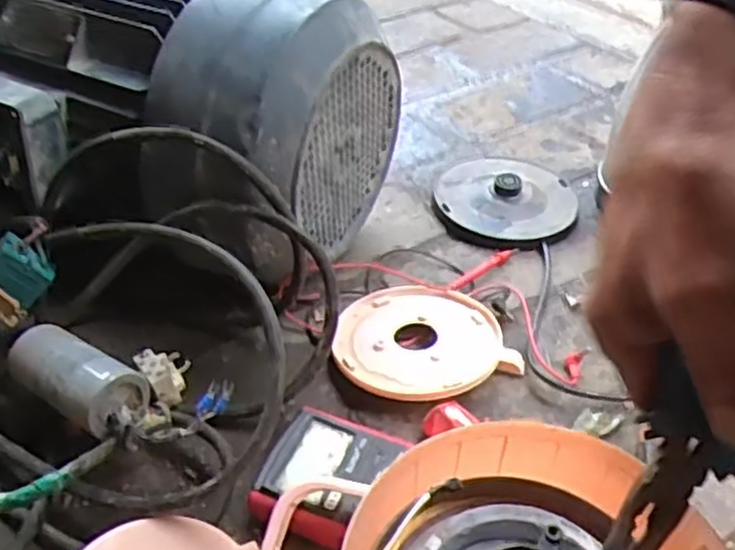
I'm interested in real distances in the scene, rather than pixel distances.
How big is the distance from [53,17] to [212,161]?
0.208m

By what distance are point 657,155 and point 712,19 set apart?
1.85 inches

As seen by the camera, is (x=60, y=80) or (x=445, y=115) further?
(x=445, y=115)

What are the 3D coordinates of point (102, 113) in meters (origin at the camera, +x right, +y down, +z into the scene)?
(-0.212, -0.129, 0.611)

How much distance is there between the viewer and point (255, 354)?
65.0cm

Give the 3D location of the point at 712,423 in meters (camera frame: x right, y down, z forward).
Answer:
(0.122, 0.052, 0.269)

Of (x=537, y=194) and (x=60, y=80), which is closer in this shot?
(x=60, y=80)

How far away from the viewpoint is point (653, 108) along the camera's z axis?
251 millimetres

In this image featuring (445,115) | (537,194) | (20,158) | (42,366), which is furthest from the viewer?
(445,115)

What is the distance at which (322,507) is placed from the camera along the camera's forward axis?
1.654ft

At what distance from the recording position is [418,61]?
1.124 m

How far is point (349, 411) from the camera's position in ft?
2.021

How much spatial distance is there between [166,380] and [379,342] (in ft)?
0.582

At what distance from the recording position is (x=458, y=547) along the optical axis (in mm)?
315

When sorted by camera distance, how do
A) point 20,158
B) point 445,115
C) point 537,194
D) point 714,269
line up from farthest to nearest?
point 445,115, point 537,194, point 20,158, point 714,269

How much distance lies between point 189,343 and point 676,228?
1.677 ft

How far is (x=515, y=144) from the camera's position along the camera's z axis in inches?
37.60

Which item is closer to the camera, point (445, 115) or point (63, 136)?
point (63, 136)

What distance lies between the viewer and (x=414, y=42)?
1226mm

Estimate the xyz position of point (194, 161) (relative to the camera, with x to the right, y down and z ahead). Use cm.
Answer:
(-12.8, -8.4, 56.3)

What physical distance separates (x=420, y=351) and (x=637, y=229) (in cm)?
39.1

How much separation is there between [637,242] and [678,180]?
0.025 metres

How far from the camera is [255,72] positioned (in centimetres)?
55.8
